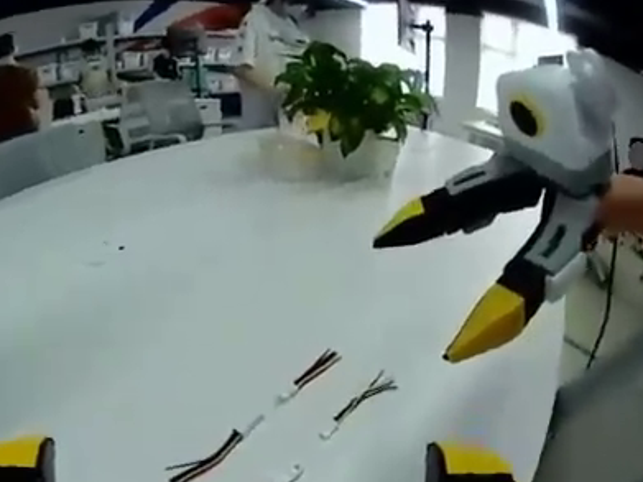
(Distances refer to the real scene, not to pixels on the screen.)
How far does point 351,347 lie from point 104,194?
2.136ft

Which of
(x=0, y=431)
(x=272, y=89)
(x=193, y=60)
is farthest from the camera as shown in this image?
(x=193, y=60)

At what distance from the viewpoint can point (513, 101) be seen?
0.577 feet

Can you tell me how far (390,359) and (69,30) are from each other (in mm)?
5585

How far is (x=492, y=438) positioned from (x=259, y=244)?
0.41m

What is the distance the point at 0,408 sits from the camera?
19.0cm

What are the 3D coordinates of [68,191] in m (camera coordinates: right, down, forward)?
(-0.625, -0.146, 0.701)

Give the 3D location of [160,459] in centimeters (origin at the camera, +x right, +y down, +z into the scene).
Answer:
(-11.5, 16.4, 20.2)

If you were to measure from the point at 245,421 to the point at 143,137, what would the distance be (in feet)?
8.38

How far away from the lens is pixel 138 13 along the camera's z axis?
390.0cm

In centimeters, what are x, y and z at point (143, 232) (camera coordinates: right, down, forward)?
(-29.1, -1.9, 52.1)

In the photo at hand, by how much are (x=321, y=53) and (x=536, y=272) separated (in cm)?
75.6

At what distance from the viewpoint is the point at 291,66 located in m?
0.78

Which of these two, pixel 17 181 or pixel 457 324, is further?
pixel 17 181

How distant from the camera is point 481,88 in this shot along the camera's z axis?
14.529ft

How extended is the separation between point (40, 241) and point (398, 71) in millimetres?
805

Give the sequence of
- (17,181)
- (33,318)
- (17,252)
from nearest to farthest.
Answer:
1. (33,318)
2. (17,252)
3. (17,181)

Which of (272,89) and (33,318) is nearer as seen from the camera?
(33,318)

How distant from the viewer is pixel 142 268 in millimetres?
426

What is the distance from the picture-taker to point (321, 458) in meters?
0.23

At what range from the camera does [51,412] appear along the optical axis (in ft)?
0.69

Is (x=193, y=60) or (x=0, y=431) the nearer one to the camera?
(x=0, y=431)

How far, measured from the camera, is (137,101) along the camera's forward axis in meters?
2.20
